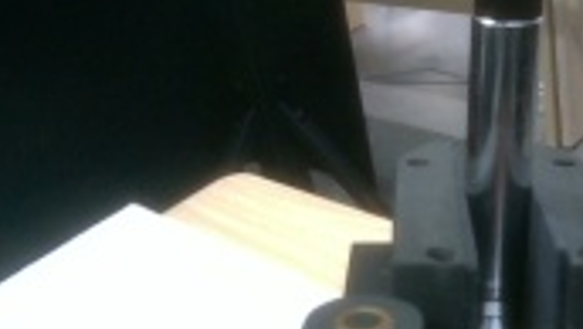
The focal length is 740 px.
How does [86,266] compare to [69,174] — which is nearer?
[86,266]

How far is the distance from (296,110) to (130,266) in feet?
3.313

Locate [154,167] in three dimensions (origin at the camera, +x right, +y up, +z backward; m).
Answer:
(-0.250, -0.006, -1.458)

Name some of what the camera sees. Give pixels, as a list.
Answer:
- brush [506,86]

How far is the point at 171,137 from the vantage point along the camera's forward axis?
146.9cm

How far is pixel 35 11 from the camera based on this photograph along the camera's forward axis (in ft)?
4.118

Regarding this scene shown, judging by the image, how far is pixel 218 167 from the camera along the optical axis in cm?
156.0

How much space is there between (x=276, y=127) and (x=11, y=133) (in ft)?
1.654

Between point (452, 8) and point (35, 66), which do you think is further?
point (452, 8)

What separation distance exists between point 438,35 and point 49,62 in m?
1.570

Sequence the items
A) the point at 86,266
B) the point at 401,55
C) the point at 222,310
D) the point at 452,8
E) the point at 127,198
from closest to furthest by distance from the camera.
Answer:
1. the point at 222,310
2. the point at 86,266
3. the point at 127,198
4. the point at 452,8
5. the point at 401,55

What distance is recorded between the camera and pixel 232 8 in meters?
1.452

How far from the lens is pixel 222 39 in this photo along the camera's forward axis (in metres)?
1.496

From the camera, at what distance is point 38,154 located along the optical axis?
1306 mm

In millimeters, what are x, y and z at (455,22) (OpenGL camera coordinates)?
(600, 518, -2615)

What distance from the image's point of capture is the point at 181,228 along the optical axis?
56.2 centimetres

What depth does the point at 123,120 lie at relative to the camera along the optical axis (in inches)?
54.86

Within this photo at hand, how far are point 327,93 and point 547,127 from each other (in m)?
0.624
